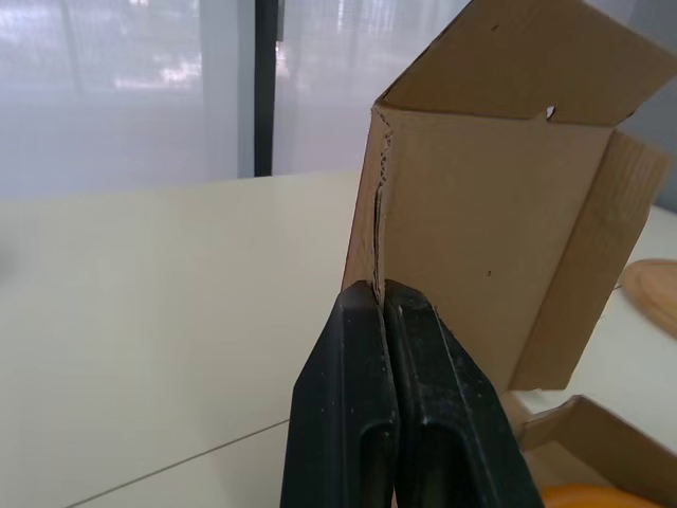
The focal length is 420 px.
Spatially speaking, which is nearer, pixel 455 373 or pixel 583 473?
pixel 455 373

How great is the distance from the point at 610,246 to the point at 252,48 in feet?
2.264

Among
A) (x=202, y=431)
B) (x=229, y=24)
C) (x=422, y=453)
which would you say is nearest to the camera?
(x=422, y=453)

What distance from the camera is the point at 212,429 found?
24.7 centimetres

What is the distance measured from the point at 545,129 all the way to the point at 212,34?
0.675m

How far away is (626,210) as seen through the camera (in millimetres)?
226

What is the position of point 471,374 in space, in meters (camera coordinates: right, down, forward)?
(0.020, 0.018, 0.064)

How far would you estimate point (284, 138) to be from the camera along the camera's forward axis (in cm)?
87.3

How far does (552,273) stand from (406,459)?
0.719 ft

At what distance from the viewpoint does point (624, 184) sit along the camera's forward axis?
0.220 meters

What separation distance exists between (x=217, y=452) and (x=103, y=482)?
0.190ft

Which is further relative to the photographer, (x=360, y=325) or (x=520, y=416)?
(x=520, y=416)

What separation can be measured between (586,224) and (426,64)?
0.187 m

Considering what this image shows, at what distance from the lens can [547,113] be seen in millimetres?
169

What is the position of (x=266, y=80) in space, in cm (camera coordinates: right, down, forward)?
(-13.6, -31.9, 75.8)

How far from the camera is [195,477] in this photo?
0.222 meters

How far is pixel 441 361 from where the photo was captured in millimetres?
65

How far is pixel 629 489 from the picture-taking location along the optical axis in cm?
23.7

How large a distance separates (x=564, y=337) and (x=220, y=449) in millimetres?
222

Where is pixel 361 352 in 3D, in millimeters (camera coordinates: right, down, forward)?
(3, 16, 67)

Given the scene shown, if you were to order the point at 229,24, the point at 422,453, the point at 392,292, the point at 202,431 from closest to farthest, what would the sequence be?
the point at 422,453
the point at 392,292
the point at 202,431
the point at 229,24

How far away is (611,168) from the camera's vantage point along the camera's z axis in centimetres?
21.7
